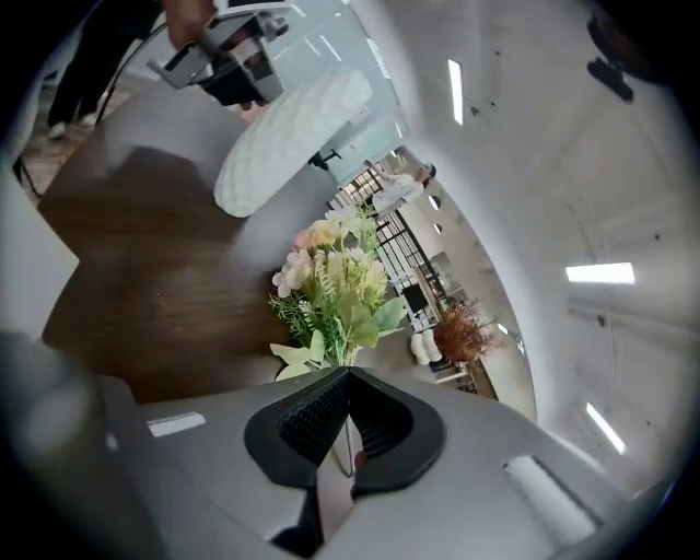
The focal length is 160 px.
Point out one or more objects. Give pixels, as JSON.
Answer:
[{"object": "vase", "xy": [289, 141]}, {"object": "flowers", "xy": [333, 280]}]

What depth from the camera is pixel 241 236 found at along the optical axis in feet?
0.580

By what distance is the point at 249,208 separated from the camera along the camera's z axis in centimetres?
18.1

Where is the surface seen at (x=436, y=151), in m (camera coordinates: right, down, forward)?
(1.972, -3.010, 2.901)

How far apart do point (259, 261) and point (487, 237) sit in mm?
3750

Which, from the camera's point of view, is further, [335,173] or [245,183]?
[335,173]

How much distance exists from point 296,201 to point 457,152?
4363 mm

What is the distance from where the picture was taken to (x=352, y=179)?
4.023 metres

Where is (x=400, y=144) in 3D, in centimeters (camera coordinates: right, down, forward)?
(125.0, -342.6, 326.9)

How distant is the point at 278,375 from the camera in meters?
0.140

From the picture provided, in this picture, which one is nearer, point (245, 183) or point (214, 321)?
point (214, 321)

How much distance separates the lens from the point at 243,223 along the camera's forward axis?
18.7 cm

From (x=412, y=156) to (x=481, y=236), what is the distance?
248.2 centimetres

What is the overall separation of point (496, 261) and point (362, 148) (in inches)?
147.17

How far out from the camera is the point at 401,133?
3024mm

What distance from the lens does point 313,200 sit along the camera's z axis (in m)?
0.410

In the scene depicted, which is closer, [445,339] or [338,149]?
[445,339]

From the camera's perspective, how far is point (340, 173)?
3.699m
